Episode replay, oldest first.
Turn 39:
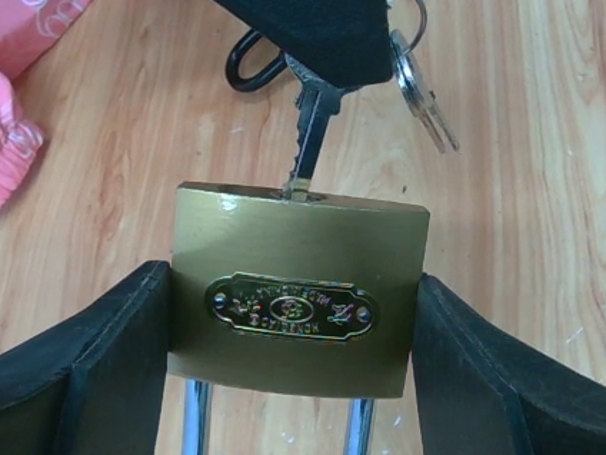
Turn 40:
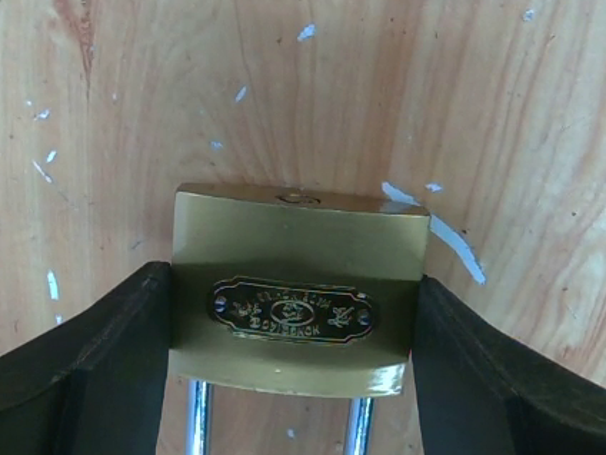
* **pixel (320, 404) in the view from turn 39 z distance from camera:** 28.6cm
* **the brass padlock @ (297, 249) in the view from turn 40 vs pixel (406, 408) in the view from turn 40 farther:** pixel (406, 408) in the view from turn 40
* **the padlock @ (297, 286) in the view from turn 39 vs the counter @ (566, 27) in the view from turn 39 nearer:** the padlock
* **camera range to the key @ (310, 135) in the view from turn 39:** 13.7cm
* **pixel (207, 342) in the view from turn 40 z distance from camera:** 13.9cm
